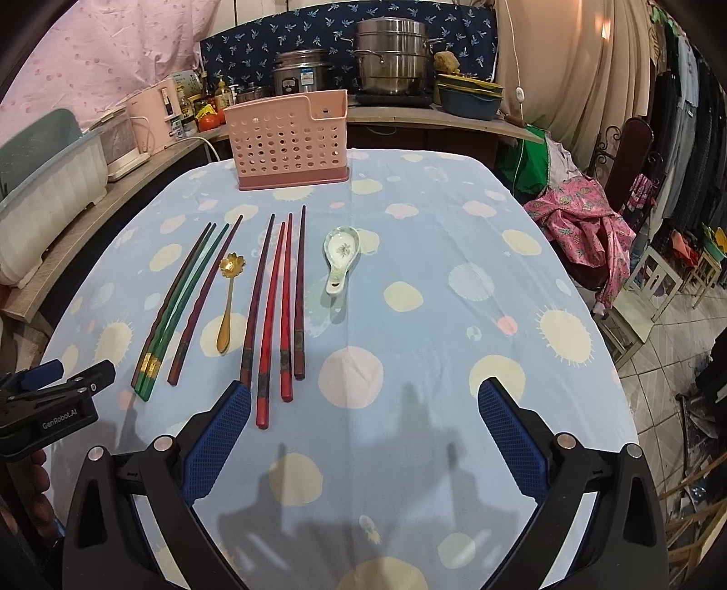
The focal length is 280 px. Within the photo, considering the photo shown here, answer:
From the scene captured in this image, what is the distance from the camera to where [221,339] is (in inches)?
8.33

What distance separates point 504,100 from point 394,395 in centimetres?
135.9

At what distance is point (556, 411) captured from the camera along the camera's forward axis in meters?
0.164

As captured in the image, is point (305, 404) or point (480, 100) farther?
point (480, 100)

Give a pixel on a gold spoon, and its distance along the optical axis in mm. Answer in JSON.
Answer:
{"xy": [228, 300], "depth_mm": 243}

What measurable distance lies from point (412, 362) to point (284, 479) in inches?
4.72

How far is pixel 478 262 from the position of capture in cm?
27.4

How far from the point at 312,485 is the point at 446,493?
0.264ft

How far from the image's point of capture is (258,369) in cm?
19.6

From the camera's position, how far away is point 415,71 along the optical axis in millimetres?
742

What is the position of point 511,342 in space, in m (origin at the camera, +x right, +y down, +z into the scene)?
(0.119, 0.031, 0.207)

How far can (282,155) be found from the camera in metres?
0.370

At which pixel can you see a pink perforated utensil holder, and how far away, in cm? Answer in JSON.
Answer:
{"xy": [290, 140], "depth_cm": 35.2}

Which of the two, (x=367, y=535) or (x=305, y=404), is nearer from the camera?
(x=367, y=535)

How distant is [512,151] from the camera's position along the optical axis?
32.74 inches

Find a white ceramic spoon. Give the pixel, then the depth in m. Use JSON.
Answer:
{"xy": [340, 259], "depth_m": 0.276}

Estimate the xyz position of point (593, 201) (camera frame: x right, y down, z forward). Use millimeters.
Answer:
(848, -385, 740)

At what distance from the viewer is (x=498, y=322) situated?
0.221m

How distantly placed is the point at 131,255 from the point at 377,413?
399 millimetres

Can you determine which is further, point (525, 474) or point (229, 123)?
point (229, 123)
